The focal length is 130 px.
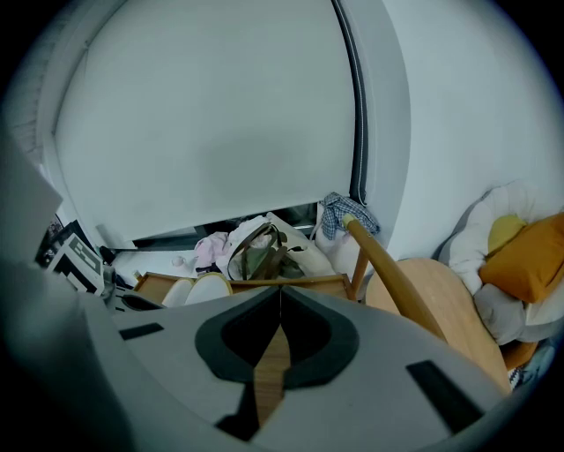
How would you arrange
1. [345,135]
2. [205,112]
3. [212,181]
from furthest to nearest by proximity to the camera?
[212,181] → [345,135] → [205,112]

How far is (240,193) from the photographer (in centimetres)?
61.1

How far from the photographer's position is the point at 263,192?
62.1 centimetres

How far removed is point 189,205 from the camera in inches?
24.13

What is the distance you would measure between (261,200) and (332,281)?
494mm

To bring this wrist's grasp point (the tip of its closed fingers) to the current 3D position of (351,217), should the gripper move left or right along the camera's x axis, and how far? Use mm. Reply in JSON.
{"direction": "right", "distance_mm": 140}

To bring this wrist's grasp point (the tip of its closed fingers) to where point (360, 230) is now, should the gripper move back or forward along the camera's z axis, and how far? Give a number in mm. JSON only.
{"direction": "forward", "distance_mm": 99}

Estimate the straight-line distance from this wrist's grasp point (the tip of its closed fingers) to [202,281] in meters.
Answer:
0.233

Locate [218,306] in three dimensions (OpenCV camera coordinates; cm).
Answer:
(-3.9, 5.0, 6.8)

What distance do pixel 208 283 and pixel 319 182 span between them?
594 millimetres

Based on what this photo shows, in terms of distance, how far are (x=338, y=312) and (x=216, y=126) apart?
2.126 feet

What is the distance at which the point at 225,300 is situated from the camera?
7.6cm

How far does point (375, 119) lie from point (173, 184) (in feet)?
3.058

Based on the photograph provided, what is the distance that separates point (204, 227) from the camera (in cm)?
71.3

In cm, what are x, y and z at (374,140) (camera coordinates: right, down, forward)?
(35.7, -32.3, 41.1)

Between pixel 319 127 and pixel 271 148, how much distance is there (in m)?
0.216

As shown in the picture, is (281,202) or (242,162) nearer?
(242,162)

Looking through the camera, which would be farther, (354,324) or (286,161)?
(286,161)

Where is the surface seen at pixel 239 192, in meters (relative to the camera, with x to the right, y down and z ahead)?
(-0.210, -0.150, 0.606)

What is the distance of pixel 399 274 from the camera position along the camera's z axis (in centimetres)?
11.8

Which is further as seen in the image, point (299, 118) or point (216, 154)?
point (216, 154)

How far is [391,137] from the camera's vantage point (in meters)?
0.316

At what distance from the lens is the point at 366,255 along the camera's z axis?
179mm

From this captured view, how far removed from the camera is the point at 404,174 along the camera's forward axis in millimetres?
309

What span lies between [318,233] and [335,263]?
18.1 centimetres

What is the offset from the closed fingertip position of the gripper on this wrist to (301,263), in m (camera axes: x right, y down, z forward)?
(0.071, 0.087, 0.346)

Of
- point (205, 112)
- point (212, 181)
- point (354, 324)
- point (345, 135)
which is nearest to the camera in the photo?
point (354, 324)
